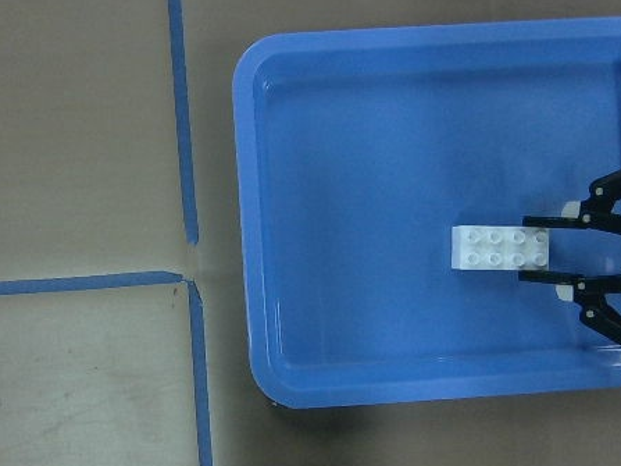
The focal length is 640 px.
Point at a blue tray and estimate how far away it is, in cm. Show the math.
Pixel: (382, 138)
Opposite edges: (457, 26), (476, 395)
Apparent size = sqrt((476 - 457)^2 + (395 - 26)^2) = 369 px
True size ≈ 26.5 cm
Depth = focal length * true size / apparent size = 640 * 26.5 / 369 = 46.0 cm
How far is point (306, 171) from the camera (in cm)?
49.0
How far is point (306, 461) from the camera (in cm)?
49.3
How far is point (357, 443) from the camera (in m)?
0.493
